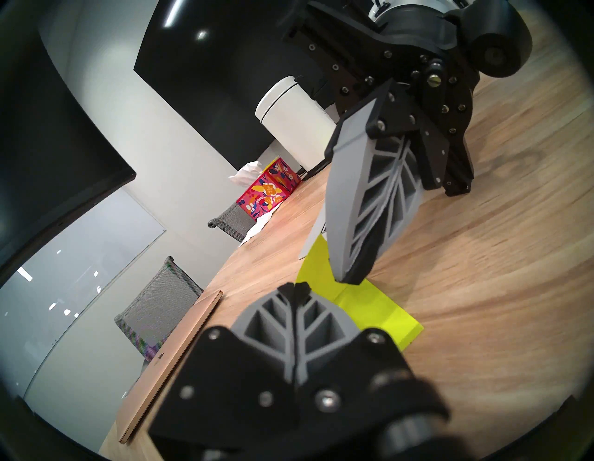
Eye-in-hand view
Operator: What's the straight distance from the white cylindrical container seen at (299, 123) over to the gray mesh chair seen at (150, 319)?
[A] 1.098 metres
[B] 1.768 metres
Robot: [A]
